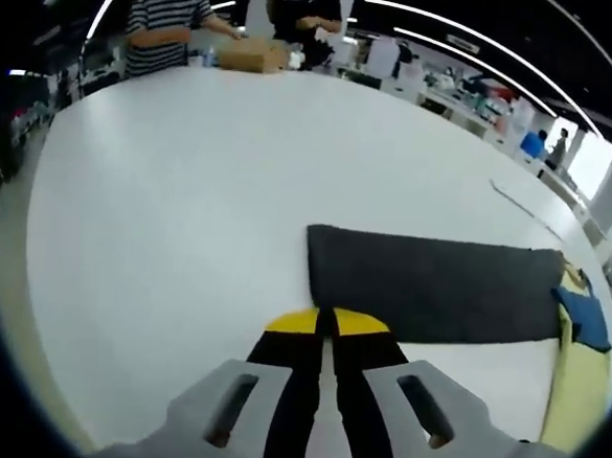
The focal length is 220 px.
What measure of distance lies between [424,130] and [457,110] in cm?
198.8

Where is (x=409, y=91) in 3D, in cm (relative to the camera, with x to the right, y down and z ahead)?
(100.7, -136.3, 172.4)

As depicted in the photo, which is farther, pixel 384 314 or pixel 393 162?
pixel 393 162

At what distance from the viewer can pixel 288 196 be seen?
0.678 feet

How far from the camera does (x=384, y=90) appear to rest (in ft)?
5.98

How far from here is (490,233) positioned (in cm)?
21.7

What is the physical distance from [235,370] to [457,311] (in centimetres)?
16.0

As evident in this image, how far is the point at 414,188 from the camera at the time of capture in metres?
0.26

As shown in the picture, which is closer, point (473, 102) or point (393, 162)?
point (393, 162)

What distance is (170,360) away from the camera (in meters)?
0.09

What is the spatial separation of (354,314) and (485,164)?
0.59 m

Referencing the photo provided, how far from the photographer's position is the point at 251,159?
0.24 meters

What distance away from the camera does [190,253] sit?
147 millimetres

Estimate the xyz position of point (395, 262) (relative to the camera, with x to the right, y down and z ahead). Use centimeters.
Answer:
(7.0, 2.7, 16.2)

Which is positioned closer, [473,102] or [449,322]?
[449,322]

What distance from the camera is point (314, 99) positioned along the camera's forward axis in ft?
1.62

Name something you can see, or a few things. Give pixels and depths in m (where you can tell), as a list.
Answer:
- white table (170, 210): 0.171 m
- blue sleeve (586, 317)
- garment (580, 388)
- brown box (251, 53): 0.660 m
- dark grey sleeve (431, 290): 0.147 m

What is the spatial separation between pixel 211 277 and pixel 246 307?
3.2 centimetres
